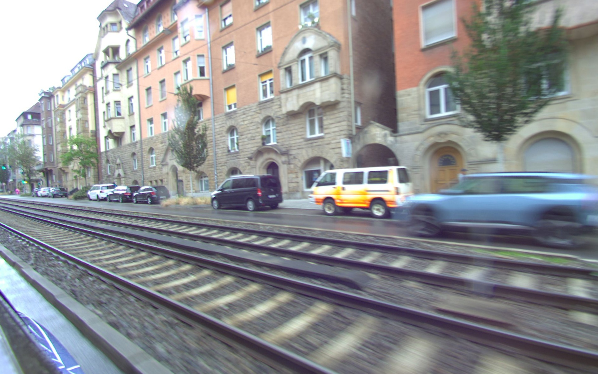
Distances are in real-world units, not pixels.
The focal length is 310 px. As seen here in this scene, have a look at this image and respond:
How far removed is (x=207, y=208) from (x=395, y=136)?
12.1m

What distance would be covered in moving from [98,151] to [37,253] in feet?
151

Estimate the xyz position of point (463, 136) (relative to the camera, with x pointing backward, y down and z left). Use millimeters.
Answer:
(-14048, -2175, -7670)

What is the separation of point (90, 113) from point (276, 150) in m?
38.9

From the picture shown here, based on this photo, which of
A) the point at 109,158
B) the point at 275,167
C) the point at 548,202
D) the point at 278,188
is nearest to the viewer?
the point at 548,202

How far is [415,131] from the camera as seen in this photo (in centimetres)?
1538

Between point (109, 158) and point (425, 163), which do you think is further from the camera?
point (109, 158)

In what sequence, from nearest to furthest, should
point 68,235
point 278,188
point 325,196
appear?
point 68,235, point 325,196, point 278,188

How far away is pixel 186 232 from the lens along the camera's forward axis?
10.7m

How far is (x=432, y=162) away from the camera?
1547 centimetres

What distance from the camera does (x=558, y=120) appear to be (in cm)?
1192

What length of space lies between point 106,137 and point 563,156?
155ft

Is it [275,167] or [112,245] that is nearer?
[112,245]

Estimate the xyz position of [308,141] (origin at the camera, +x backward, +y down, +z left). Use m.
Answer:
(-19.78, -2.75, -0.89)

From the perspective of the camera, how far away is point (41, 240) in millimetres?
9766

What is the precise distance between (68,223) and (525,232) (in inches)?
645

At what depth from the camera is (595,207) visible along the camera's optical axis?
19.2 ft

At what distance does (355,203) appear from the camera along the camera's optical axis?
12.5m

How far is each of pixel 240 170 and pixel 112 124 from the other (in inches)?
928

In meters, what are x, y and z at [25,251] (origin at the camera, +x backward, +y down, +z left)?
(-7.38, 1.50, 6.38)

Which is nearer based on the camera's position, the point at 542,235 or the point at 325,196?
the point at 542,235

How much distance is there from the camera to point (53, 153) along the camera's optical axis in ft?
197

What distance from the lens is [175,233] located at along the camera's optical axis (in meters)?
9.50
